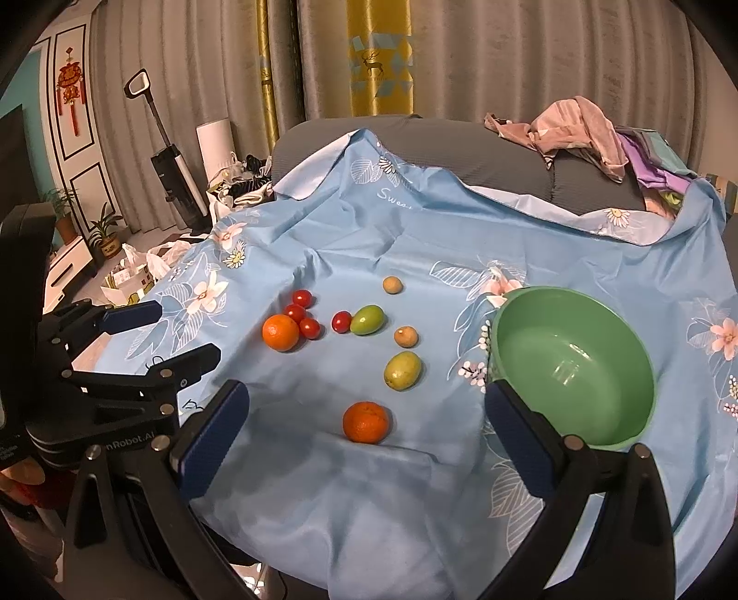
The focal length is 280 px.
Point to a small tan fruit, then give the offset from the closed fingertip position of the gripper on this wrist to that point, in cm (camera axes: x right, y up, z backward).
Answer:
[406,336], offset (4.1, -0.3, -19.9)

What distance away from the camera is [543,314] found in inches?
11.87

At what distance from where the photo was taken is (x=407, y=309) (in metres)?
0.39

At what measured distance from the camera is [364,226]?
554 mm

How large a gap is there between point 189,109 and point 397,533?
180.4 centimetres

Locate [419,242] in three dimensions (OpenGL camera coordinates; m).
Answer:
(0.089, 0.109, -0.502)

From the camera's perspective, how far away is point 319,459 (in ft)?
0.77

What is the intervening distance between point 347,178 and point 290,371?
492 mm

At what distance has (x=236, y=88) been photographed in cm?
93.3

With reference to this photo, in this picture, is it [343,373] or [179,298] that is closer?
[343,373]

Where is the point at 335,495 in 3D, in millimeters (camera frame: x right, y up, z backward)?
(-31, -170, -206)

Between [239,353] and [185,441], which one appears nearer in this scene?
[185,441]

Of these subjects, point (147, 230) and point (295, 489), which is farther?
point (147, 230)

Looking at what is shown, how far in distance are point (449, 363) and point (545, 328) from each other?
0.14 meters

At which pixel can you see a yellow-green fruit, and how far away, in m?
[402,370], 0.282 m

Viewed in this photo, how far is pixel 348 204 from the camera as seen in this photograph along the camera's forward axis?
60.2 cm

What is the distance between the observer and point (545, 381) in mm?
279

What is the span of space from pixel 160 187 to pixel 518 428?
2.22 m

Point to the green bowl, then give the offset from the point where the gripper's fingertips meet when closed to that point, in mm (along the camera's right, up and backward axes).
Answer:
[600,416], offset (263, -94, -97)

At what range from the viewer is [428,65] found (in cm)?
76.2
